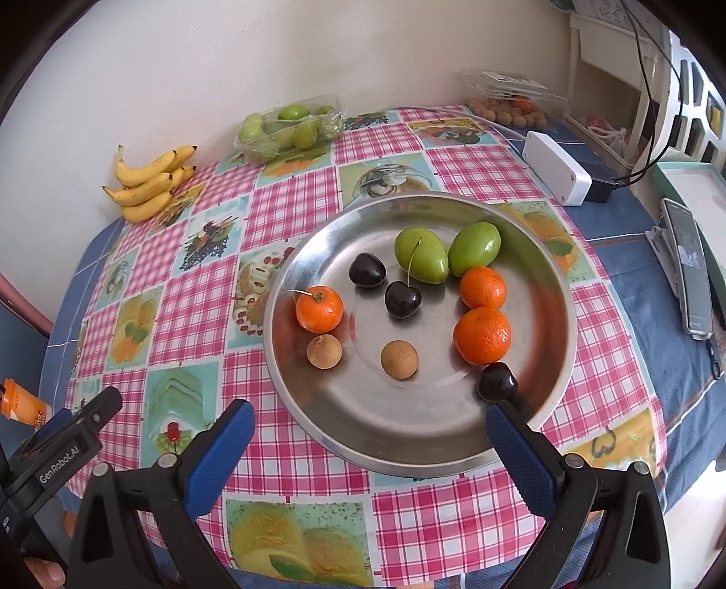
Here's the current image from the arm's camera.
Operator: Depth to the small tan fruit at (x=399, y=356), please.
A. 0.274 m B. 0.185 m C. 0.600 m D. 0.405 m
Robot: B.
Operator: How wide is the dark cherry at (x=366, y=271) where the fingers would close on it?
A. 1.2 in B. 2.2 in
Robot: A.
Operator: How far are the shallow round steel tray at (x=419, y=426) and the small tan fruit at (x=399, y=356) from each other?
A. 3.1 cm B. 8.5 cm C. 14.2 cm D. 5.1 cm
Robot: D.
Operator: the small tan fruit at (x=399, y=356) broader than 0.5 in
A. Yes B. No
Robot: A.
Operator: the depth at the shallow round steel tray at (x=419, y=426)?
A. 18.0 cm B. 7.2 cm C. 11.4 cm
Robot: A.
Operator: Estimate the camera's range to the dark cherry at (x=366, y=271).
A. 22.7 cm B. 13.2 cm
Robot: A.
